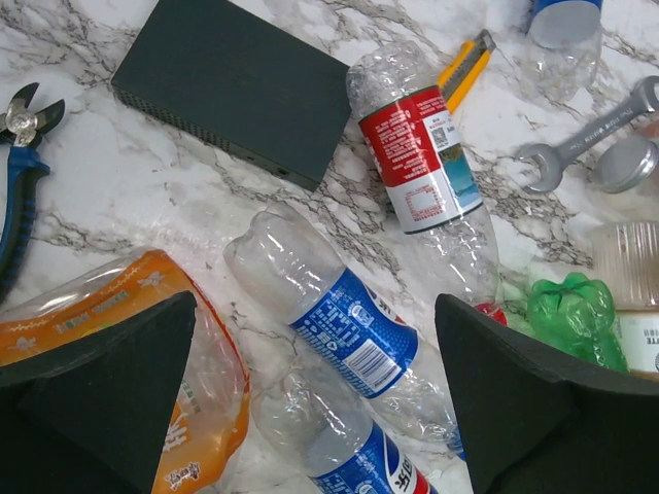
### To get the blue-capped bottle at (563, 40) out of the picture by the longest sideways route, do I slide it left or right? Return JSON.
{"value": "left"}

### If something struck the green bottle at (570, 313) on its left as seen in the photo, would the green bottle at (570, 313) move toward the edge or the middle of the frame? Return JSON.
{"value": "the edge"}

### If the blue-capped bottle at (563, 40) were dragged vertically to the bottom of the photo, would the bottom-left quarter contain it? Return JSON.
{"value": "no"}

